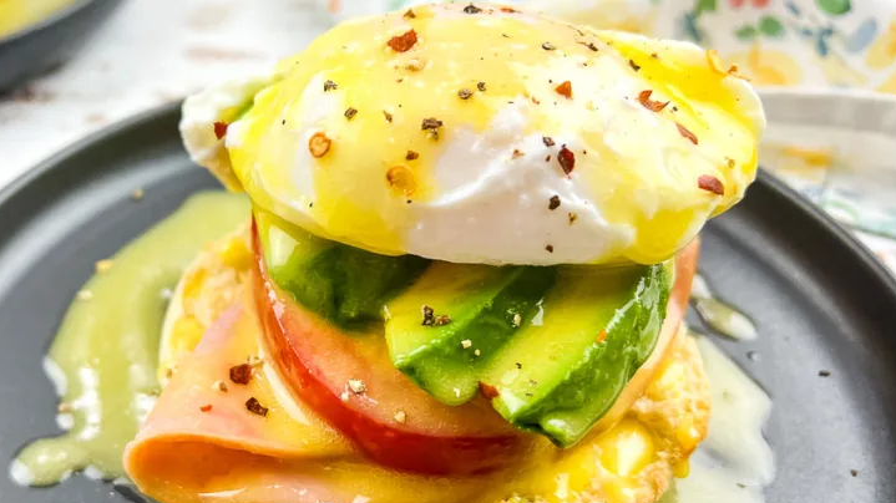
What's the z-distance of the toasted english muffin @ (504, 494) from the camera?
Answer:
Approximately 24.2 centimeters.
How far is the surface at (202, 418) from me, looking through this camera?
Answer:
Approximately 24.2 centimeters.
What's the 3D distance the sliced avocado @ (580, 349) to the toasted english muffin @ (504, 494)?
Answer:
Approximately 3.4 centimeters.
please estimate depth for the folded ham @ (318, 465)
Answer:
Approximately 24.4 centimeters.
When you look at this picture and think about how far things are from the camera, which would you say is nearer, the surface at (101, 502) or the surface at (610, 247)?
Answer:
The surface at (610, 247).
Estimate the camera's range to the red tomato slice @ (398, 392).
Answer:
Approximately 23.7 centimeters.
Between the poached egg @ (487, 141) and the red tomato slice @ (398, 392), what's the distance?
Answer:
Approximately 4.4 centimeters.
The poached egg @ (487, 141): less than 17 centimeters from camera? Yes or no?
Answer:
No.
